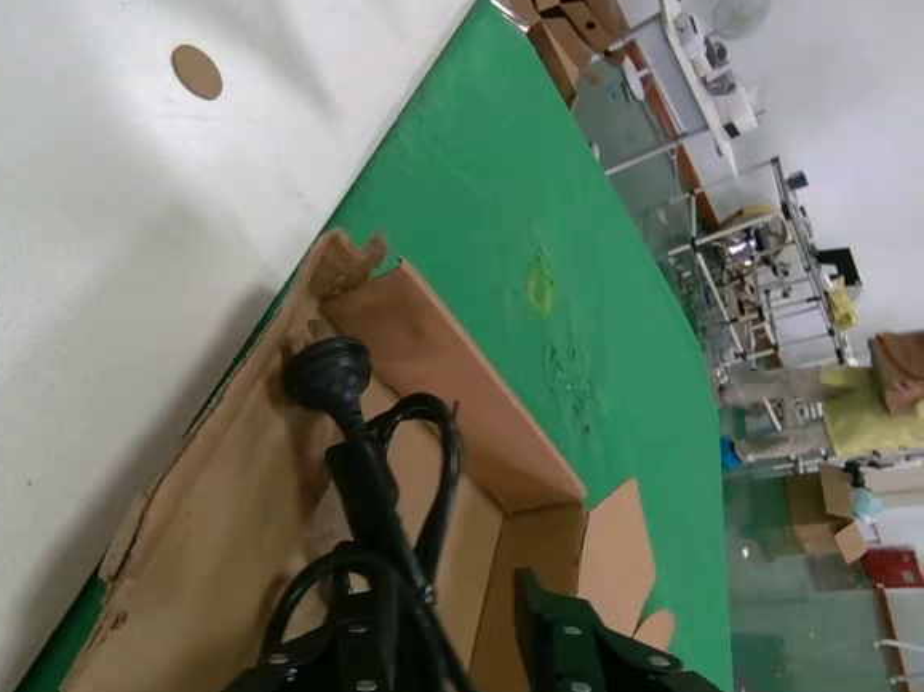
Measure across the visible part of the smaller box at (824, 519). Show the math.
Real span ≈ 57.4 cm
Opposite edges: (814, 474), (833, 553)
Apparent span = √((833 - 814)² + (553 - 474)²) = 81 px
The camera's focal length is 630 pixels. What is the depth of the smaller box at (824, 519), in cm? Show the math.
Depth = focal length · real span / apparent span = 630 · 57.4 / 81 = 446.4 cm
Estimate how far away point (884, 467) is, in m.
4.669
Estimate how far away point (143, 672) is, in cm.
19.3
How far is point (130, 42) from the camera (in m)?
0.259
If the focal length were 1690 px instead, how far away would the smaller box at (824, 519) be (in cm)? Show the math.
Depth = focal length · real span / apparent span = 1690 · 57.4 / 81 = 1197.6 cm
